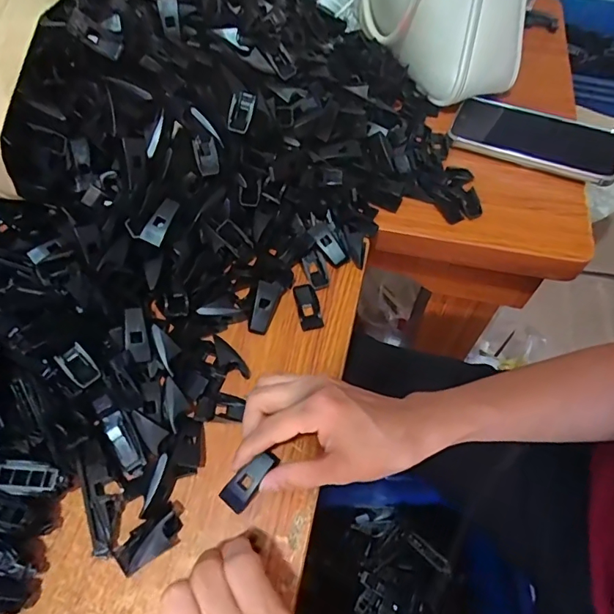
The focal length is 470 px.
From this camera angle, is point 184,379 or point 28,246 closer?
point 184,379

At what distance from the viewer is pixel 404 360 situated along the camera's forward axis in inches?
22.65

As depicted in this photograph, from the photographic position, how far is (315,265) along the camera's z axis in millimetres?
418

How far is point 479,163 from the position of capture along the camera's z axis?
19.23 inches

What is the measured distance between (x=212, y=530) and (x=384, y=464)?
0.121m

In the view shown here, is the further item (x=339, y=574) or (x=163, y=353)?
(x=339, y=574)

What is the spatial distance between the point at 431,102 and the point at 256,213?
27.4cm

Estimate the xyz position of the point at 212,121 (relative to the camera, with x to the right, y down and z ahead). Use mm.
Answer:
(-78, -154, 392)

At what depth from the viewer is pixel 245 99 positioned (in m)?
0.407

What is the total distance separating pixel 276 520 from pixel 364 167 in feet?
1.044

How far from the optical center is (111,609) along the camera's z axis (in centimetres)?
28.6

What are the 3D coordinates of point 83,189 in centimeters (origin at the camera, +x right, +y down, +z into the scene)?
(-18.2, -9.6, 38.3)

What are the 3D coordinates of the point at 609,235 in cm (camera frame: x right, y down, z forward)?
(75.6, -17.8, 117.7)

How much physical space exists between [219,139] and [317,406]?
242 millimetres

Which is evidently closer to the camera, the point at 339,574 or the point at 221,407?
the point at 221,407

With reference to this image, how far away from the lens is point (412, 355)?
1.885ft

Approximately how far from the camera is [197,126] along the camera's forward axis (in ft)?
1.297

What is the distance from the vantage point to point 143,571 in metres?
0.295

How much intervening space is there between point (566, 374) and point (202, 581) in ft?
0.875

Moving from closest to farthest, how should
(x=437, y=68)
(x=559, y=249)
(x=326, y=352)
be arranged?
(x=326, y=352) < (x=559, y=249) < (x=437, y=68)

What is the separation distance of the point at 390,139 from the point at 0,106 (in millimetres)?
337

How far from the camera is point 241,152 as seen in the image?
1.284 ft

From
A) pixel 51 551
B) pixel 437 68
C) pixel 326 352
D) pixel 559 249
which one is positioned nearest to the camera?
pixel 51 551
